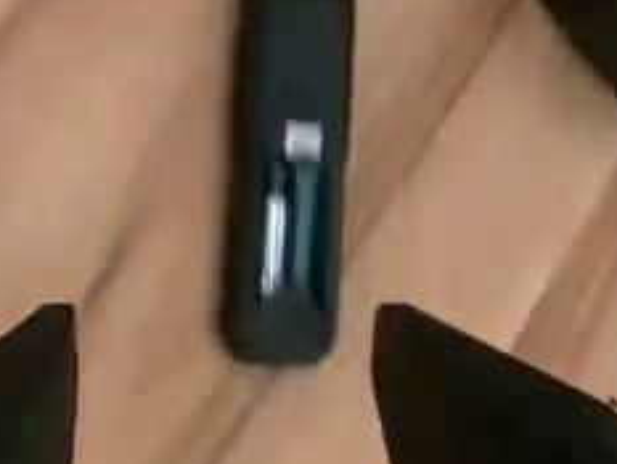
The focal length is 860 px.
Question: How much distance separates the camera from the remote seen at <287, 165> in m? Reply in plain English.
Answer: Along the camera's viewing axis, the remote seen at <287, 165> is 0.309 m out.

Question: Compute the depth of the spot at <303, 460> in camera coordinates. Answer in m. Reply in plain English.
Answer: The camera is separated from the spot at <303, 460> by 0.334 m.

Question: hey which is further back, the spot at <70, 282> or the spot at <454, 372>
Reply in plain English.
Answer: Seen from the camera, of the spot at <70, 282> and the spot at <454, 372> the further one is the spot at <70, 282>.

